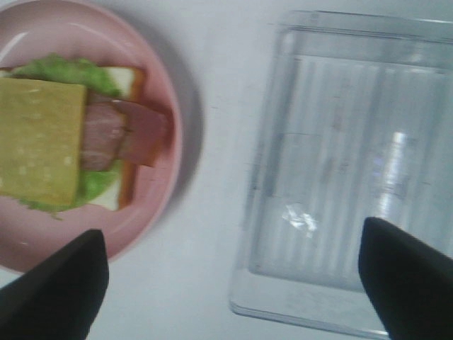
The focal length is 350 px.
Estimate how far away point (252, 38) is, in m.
0.266
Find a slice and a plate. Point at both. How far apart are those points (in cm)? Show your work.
Slice: pixel (39, 150), depth: about 26.2 cm
Plate: pixel (74, 28), depth: about 27.7 cm
Offset across the image: about 9.7 cm
Depth offset = 27.7 - 26.2 = 1.5 cm
Total distance = sqrt(offset across the image^2 + depth offset^2) = sqrt(9.7^2 + 1.5^2) = 9.8 cm
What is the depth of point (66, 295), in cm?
9.3
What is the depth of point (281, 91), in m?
0.266
